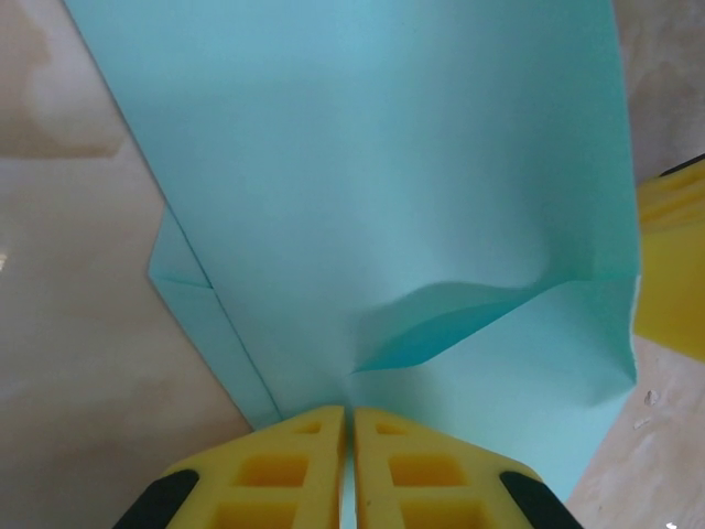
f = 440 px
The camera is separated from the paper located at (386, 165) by 9 cm.
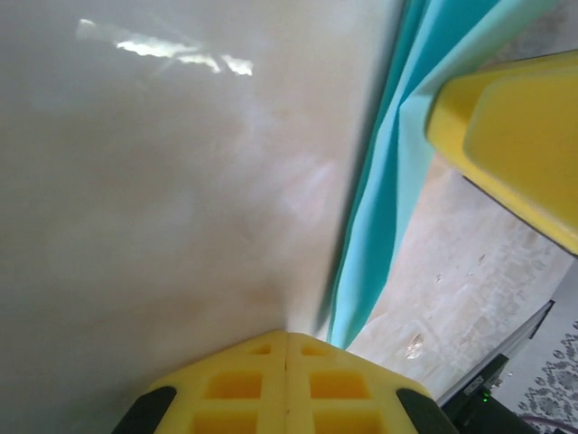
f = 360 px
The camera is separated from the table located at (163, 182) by 5 cm.
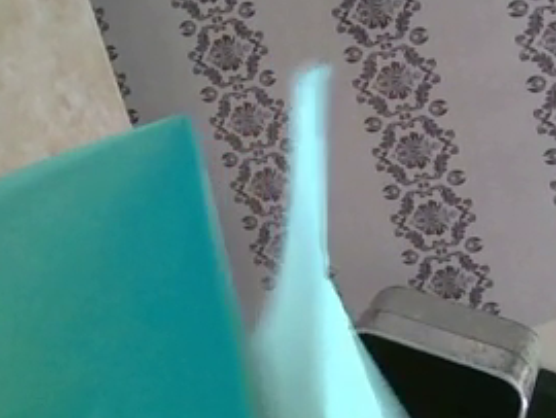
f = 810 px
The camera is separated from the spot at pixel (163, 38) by 69 cm.
